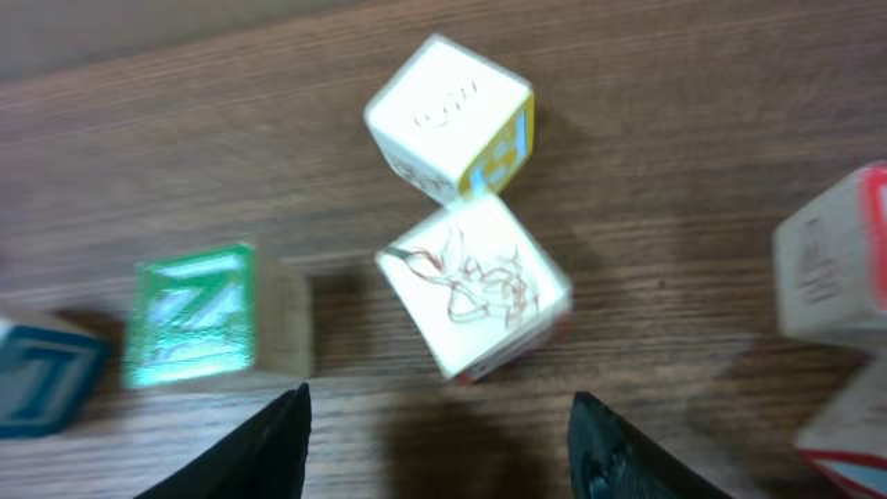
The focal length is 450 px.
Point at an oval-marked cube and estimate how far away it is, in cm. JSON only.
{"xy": [53, 355], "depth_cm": 12.1}
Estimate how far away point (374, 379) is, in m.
0.12
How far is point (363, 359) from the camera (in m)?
0.12
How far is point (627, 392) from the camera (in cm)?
11.0
